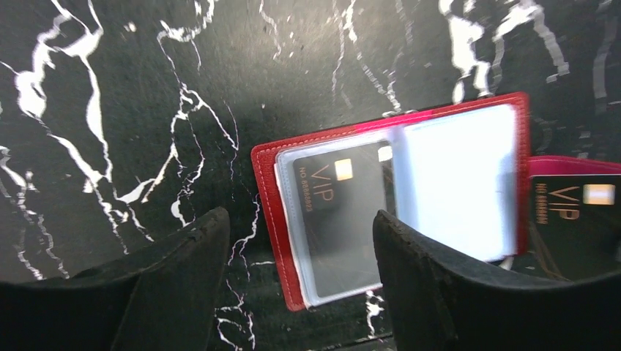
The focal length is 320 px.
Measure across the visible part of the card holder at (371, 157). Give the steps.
Real span ≈ 15.6 cm
Edge pixels: (268, 230), (526, 170)
Span in the image = √((526 - 268)² + (230 - 170)²) = 265 px
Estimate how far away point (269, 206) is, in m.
0.17
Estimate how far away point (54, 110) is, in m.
0.15
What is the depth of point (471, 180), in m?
0.18
